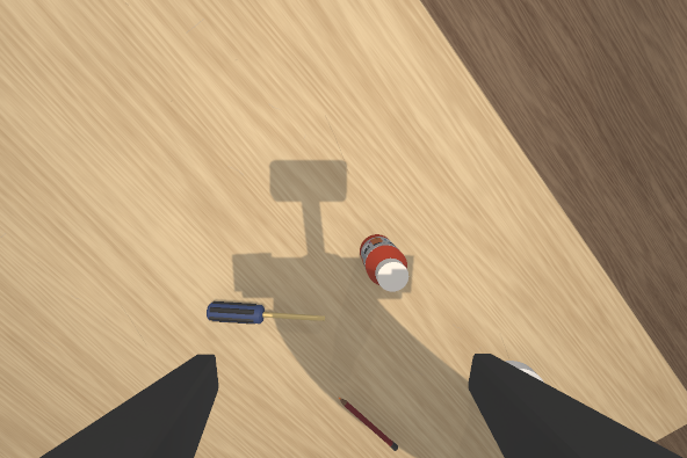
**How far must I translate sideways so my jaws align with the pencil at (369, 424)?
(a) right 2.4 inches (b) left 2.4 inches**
a

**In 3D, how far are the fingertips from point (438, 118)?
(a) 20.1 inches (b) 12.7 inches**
b

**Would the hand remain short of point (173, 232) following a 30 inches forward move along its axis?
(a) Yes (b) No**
b

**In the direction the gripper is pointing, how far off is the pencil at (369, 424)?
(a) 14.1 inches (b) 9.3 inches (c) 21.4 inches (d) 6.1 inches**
b

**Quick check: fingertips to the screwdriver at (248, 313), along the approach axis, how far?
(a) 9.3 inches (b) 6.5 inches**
a

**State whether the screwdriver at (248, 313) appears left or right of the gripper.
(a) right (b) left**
b

